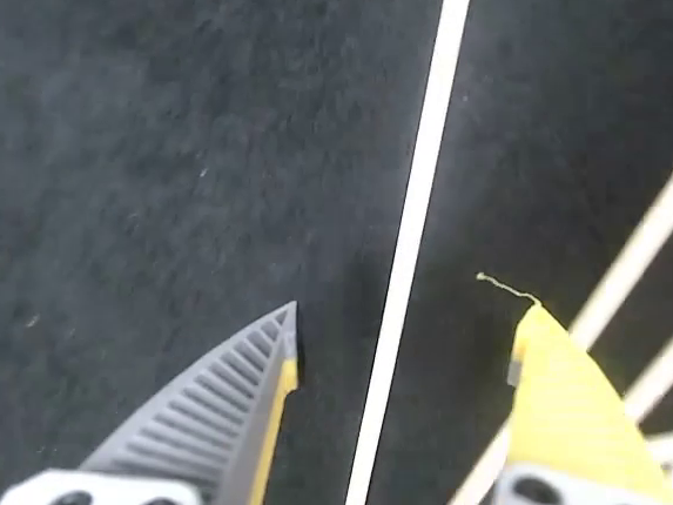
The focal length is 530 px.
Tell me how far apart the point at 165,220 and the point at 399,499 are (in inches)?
4.27

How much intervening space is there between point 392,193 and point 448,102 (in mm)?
27

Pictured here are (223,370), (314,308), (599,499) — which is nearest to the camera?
(599,499)

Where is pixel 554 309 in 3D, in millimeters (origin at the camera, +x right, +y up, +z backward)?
(61, -16, -151)

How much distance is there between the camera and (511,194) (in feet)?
0.468

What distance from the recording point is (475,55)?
134 mm

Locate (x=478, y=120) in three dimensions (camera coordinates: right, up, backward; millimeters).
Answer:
(37, 34, -138)

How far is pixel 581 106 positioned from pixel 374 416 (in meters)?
0.102

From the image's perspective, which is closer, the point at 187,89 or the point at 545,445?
the point at 545,445

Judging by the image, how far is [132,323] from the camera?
5.79 inches

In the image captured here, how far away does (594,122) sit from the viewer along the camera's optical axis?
13.9 centimetres

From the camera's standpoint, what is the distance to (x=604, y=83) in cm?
13.7

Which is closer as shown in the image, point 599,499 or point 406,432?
point 599,499

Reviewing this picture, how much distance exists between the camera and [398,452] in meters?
0.161

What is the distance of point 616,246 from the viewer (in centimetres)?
14.8

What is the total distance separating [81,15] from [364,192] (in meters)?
0.082

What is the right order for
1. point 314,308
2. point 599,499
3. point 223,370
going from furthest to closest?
1. point 314,308
2. point 223,370
3. point 599,499

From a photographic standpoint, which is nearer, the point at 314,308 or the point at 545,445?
the point at 545,445

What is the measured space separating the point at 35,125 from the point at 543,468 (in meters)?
0.135

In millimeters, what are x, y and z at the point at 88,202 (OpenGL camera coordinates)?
(-65, 13, -139)

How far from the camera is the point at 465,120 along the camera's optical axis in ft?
0.451

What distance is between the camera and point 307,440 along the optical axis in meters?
0.159

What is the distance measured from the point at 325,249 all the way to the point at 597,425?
7.6 centimetres
